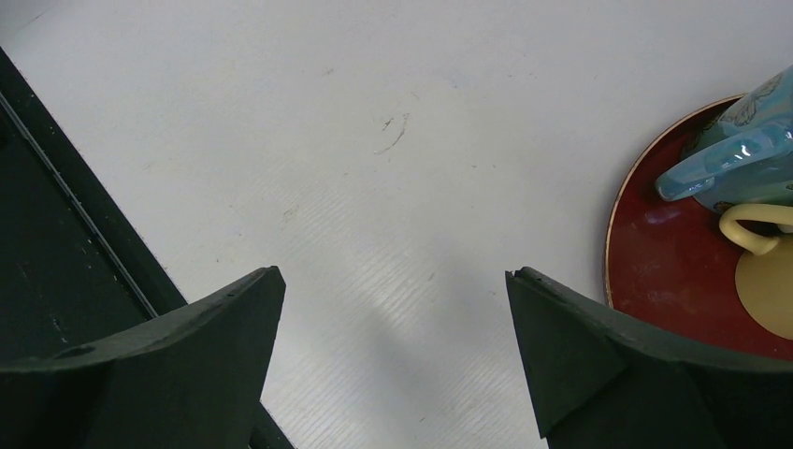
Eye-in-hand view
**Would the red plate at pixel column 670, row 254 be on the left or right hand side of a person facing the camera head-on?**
Left.

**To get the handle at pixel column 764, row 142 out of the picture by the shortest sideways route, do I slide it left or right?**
Right.

